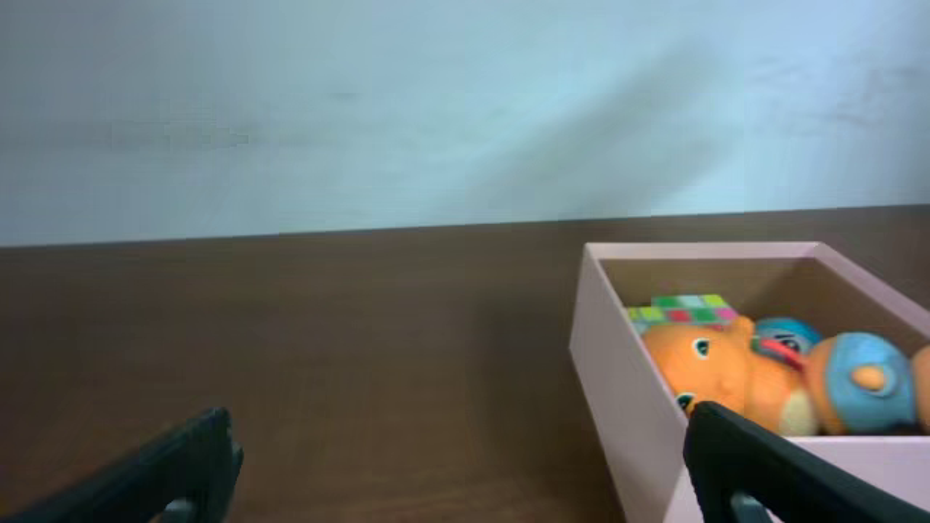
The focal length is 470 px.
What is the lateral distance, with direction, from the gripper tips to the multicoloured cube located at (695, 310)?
Right: 176 mm
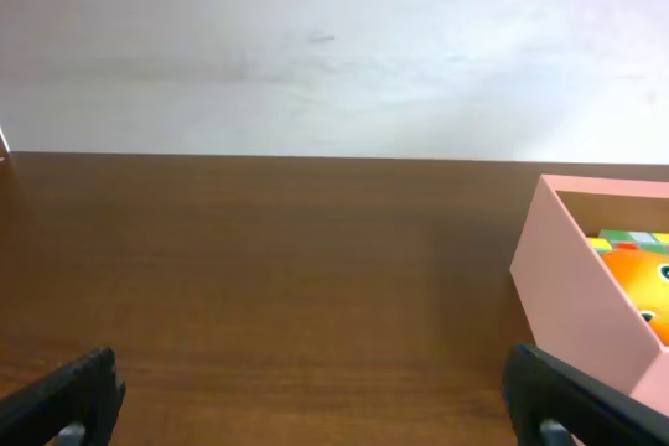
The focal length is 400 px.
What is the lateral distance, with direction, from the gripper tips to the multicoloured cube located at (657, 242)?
Right: 279 mm
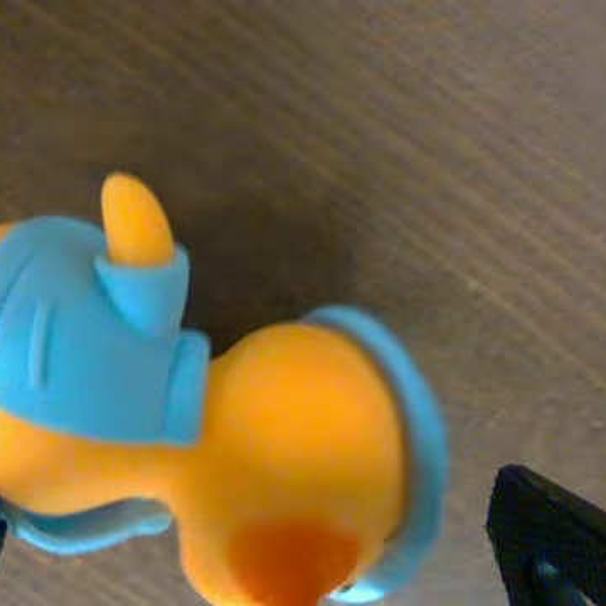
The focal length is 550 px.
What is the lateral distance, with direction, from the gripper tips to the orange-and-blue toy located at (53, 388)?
Left: 29 mm
